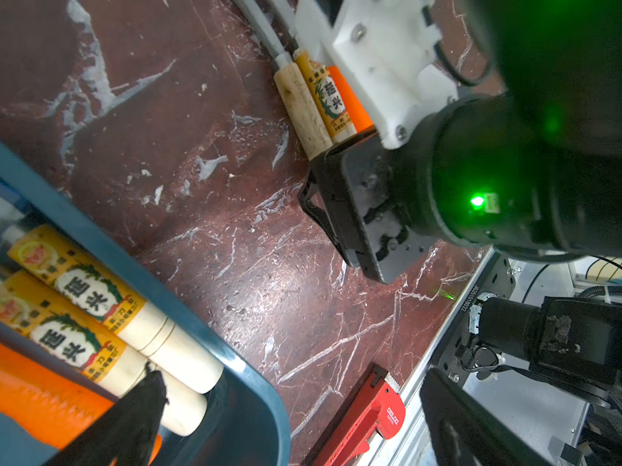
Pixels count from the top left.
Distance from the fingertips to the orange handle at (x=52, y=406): 133 mm.
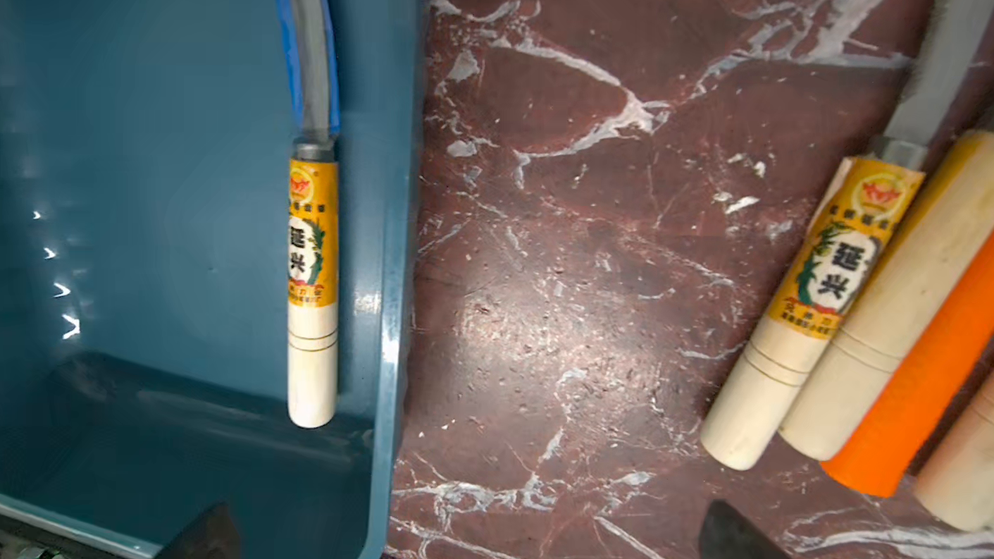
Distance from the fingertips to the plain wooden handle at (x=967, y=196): 196 mm.
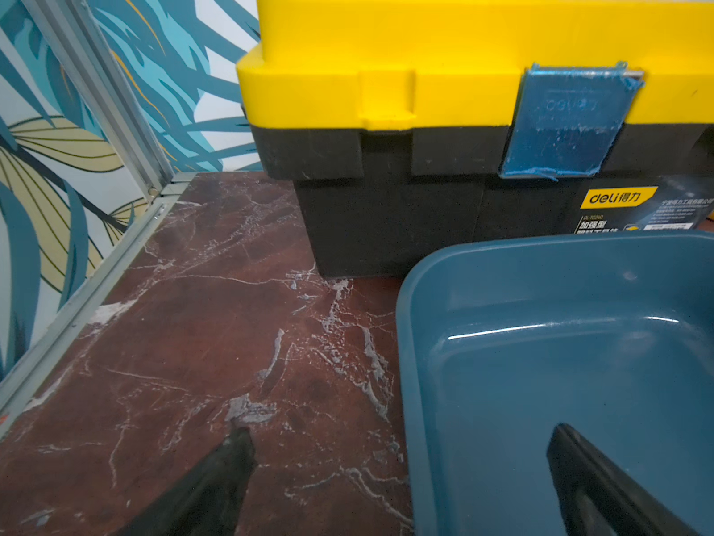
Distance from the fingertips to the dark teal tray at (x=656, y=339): 229 mm.
